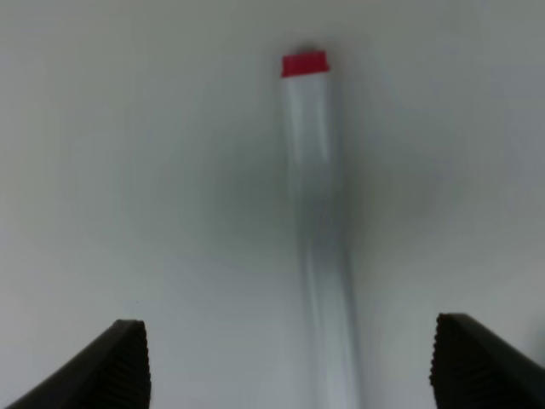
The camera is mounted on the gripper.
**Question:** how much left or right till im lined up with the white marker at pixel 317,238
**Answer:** That's 1.0 cm to the right.

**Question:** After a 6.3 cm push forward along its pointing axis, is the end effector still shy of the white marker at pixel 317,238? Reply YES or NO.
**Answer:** NO

